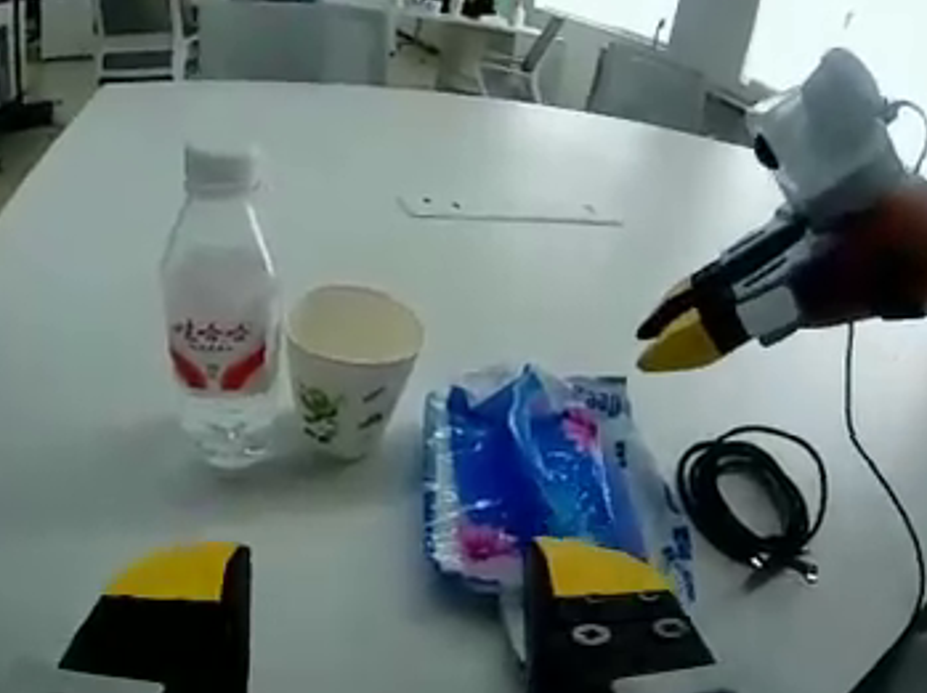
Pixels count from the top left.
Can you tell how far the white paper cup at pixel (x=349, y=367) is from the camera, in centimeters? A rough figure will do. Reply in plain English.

In this image, the depth of the white paper cup at pixel (x=349, y=367) is roughly 27 cm.

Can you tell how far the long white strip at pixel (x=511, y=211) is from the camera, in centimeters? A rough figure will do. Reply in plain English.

In this image, the depth of the long white strip at pixel (x=511, y=211) is roughly 65 cm.

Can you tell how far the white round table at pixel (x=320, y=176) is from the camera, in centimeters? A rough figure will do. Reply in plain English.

In this image, the depth of the white round table at pixel (x=320, y=176) is roughly 65 cm.

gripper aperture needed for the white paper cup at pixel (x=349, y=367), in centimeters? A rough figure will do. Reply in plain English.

The white paper cup at pixel (x=349, y=367) has a width of 6 cm.

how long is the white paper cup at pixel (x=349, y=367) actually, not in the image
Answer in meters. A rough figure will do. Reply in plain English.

The length of the white paper cup at pixel (x=349, y=367) is about 0.10 m.

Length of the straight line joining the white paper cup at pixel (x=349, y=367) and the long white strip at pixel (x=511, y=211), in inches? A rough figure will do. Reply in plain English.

The distance separating the white paper cup at pixel (x=349, y=367) and the long white strip at pixel (x=511, y=211) is roughly 17 in.

